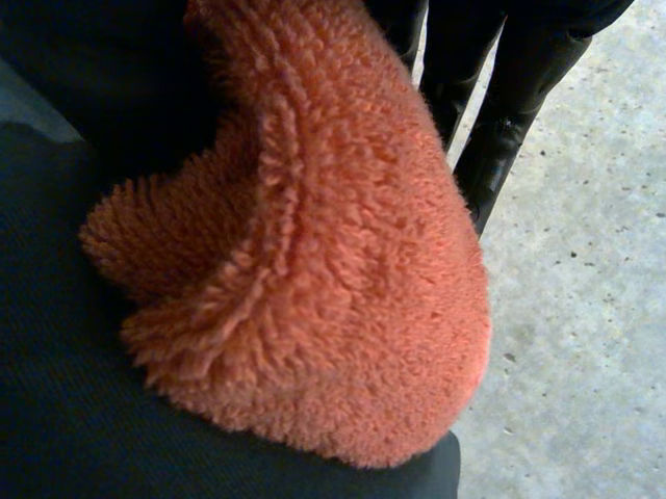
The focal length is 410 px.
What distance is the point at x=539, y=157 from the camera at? 50.6 centimetres.
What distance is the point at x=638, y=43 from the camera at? 49.6 centimetres.
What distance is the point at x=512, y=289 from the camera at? 48.7 centimetres.
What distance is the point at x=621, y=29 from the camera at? 50.4 centimetres.
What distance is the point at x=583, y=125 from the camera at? 50.0 centimetres.
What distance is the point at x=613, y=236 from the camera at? 47.1 centimetres.
